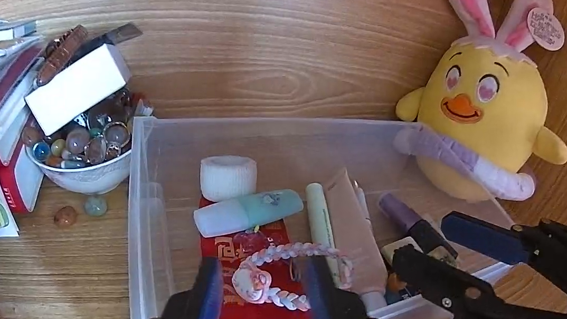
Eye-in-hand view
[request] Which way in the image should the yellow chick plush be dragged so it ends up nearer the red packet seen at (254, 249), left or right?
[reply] Left
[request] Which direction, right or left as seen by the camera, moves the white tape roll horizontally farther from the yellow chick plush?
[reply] Left
